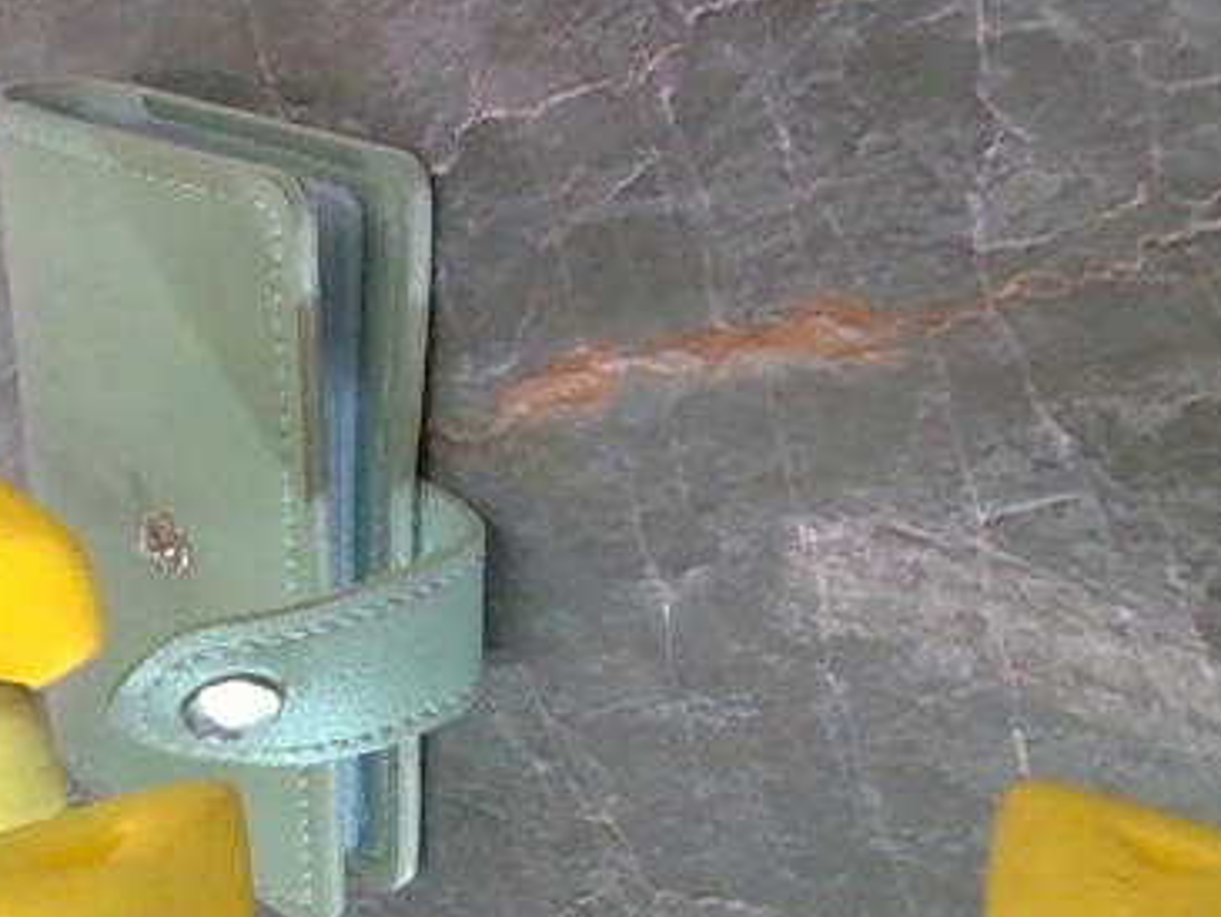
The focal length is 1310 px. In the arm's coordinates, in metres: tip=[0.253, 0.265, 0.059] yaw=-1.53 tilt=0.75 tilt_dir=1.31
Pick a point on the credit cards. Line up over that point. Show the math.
Credit cards: pixel (339, 466)
Spot straight below the gripper: (916, 643)
Error right in the picture ≈ -0.067 m
Error up in the picture ≈ 0.007 m
Picture right, in the arm's axes = (cos(yaw), sin(yaw)) = (cos(-1.53), sin(-1.53)) = (0.041, -0.999)
Picture up, in the arm's axes = (-sin(yaw), cos(yaw)) = (0.999, 0.041)
Move = error right × picture right + error up × picture up = -0.067 × (0.041, -0.999) + 0.007 × (0.999, 0.041) = (0.004, 0.067) m
Goal = tip + move = (0.253, 0.265) + (0.004, 0.067) = (0.257, 0.332) m
Length of the move = √(0.004² + 0.067²) = 0.067 m
Lined up to begin with (within 0.02 m)? 0.067 ≥ 0.02, so no
